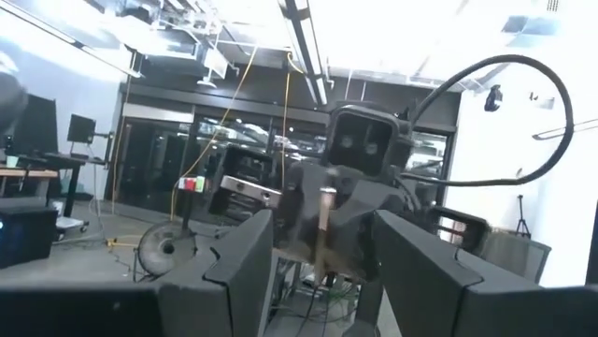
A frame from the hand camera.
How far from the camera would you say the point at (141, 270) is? about 294 centimeters
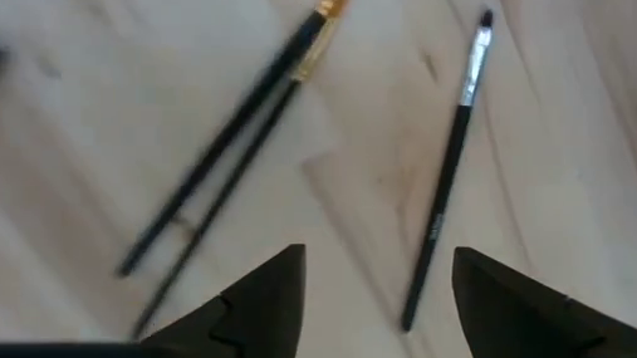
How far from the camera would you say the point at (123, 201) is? about 17 centimeters
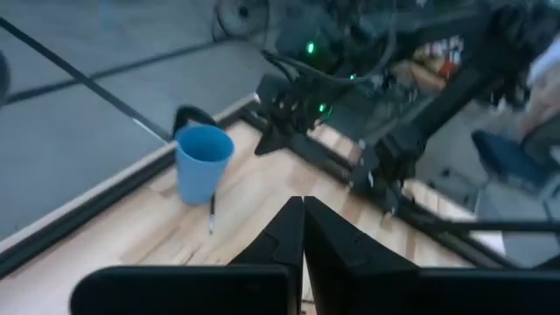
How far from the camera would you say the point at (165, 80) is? about 216 centimeters
